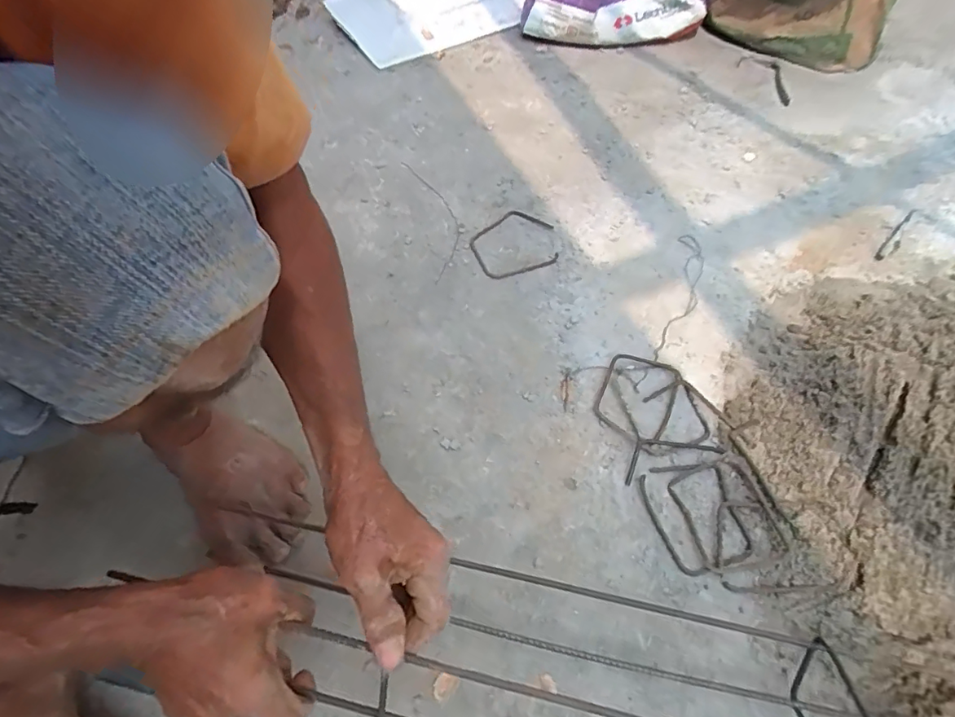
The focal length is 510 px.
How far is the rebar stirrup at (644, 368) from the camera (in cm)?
54.1
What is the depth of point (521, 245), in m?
0.667
